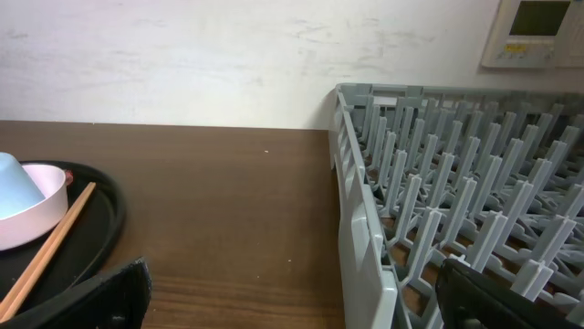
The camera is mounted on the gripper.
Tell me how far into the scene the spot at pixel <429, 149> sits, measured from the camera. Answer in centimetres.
38.0 centimetres

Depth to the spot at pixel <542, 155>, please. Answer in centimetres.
49.1 centimetres

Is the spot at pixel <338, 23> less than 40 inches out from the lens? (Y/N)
Y

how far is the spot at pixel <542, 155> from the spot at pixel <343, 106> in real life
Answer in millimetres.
353 millimetres

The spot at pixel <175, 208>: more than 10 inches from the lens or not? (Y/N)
Y

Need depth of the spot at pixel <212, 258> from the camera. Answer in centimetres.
31.8 centimetres

